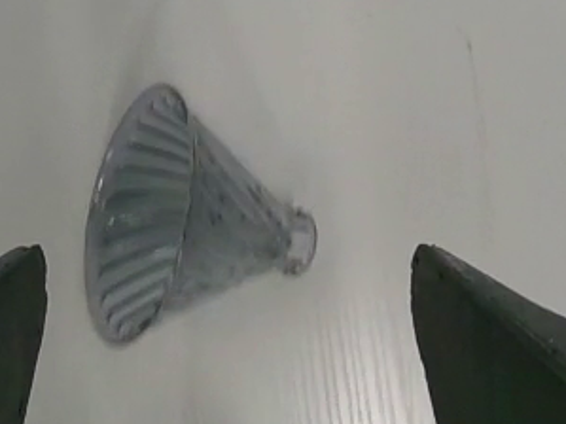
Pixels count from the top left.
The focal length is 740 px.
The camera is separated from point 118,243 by 0.35 metres.
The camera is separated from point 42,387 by 0.34 metres.
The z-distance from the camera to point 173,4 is 0.36 metres.
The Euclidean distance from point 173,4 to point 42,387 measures 0.19 metres.
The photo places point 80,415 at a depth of 0.34 metres.
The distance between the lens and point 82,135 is 0.35 metres.
